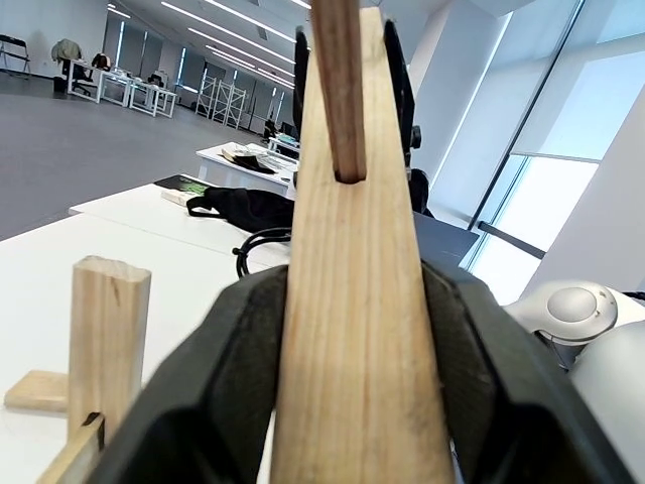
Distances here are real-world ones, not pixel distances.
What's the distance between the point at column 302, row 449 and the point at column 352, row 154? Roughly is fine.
Estimated: 83 mm.
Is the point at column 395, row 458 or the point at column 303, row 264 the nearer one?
It's the point at column 395, row 458.
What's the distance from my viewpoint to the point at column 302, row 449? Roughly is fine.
Around 71 mm.
